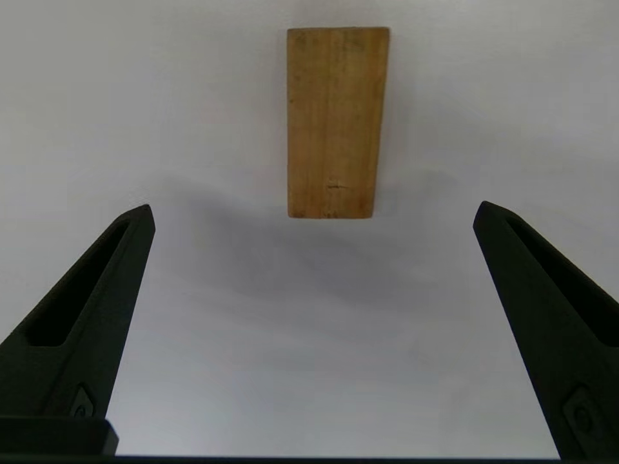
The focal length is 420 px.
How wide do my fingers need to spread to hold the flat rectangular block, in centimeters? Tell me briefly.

2.8 cm

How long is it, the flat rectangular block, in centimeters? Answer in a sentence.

I'd put the flat rectangular block at 5.7 cm.

